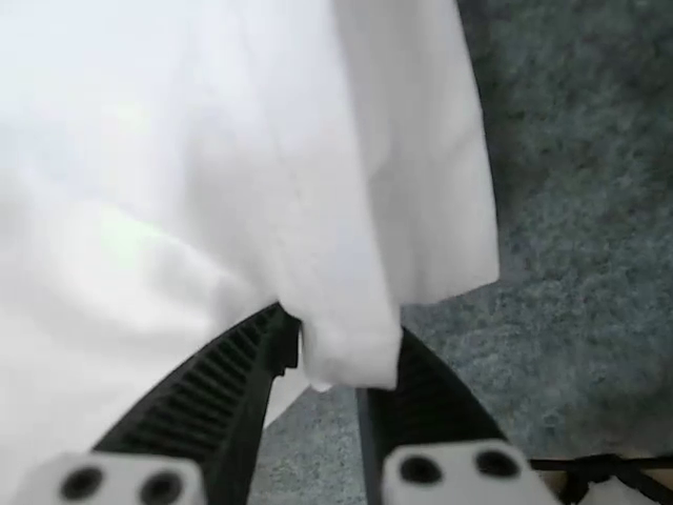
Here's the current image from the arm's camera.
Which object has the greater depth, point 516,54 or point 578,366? point 578,366
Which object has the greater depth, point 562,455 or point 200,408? point 562,455
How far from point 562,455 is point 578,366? 4.1 centimeters
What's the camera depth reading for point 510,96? 9.8 centimeters
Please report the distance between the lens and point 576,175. 10.7 centimeters
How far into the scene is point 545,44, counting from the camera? 9.3 centimeters
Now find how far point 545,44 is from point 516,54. 0.5 centimeters
